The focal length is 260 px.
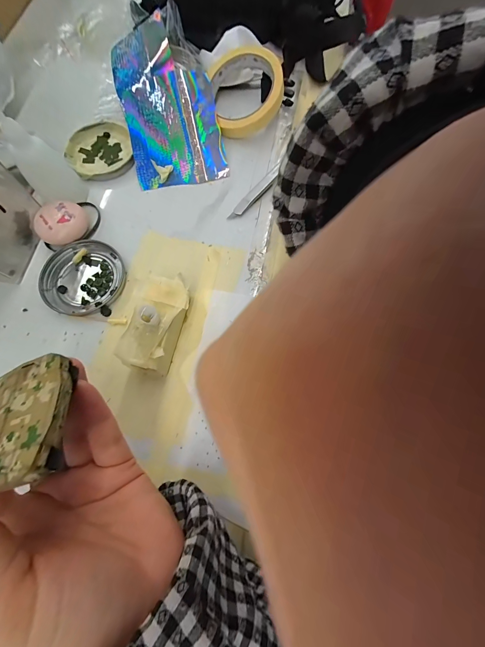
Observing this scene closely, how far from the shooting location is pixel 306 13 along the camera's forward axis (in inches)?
12.38

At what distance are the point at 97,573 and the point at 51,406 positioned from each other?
7.2cm

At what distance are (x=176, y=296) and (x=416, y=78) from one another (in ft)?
0.614

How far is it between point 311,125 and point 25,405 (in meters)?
0.144

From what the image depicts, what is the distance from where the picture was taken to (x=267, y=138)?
0.319 metres

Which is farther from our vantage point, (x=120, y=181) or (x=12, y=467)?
(x=120, y=181)

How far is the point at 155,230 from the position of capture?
0.277 meters

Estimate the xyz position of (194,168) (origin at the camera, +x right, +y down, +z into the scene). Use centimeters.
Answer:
(-5.5, -17.6, 29.5)

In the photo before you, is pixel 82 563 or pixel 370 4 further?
pixel 370 4

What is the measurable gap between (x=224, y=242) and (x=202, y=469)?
214 mm

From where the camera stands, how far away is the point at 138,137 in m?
0.295

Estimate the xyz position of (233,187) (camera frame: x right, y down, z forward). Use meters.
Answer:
(-0.011, -0.158, 0.299)

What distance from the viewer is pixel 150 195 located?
0.292 m

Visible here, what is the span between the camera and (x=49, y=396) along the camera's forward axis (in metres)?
0.101

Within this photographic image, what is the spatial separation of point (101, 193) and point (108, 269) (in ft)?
0.324

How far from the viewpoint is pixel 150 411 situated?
0.223m

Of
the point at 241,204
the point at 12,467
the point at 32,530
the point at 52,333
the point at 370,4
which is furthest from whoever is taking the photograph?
the point at 370,4

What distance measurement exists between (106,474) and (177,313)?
0.118 m

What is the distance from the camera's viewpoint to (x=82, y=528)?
13.1cm

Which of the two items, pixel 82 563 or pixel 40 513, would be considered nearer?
pixel 82 563

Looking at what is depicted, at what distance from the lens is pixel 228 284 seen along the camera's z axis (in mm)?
258

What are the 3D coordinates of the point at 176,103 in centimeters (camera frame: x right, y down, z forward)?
(-7.6, -25.4, 29.8)

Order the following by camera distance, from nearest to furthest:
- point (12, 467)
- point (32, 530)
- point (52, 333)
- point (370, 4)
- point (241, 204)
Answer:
point (12, 467) < point (32, 530) < point (52, 333) < point (241, 204) < point (370, 4)
